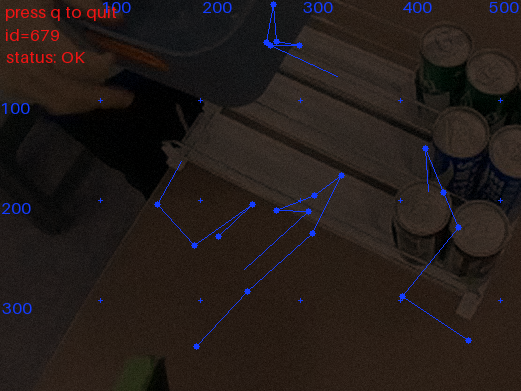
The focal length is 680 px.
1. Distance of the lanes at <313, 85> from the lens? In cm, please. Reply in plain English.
The depth of the lanes at <313, 85> is 77.5 cm.
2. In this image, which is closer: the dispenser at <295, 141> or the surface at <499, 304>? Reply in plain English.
Of the dispenser at <295, 141> and the surface at <499, 304>, the lower depth value goes to the surface at <499, 304>.
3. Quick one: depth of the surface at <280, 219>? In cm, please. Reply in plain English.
In camera coordinates, the surface at <280, 219> has a depth of 73.0 cm.
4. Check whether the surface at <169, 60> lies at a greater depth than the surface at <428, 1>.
No
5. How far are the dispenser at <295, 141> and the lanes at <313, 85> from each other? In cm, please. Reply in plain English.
In the real scene, the dispenser at <295, 141> and the lanes at <313, 85> are separated by 7.3 cm, point to point.
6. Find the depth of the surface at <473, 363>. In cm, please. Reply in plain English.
From where the picture was taken, the surface at <473, 363> is about 64.0 cm away.
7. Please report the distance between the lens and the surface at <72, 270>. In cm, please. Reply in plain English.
The depth of the surface at <72, 270> is 174.3 cm.
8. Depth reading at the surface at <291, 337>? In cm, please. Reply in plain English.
The surface at <291, 337> is at a depth of 68.6 cm.
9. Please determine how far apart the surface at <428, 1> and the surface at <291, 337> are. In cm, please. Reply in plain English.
As the crow flies, the surface at <428, 1> to the surface at <291, 337> is 43.8 cm.
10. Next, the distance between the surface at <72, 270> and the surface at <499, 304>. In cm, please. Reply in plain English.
A string stretched from the surface at <72, 270> to the surface at <499, 304> would measure 132.0 cm.
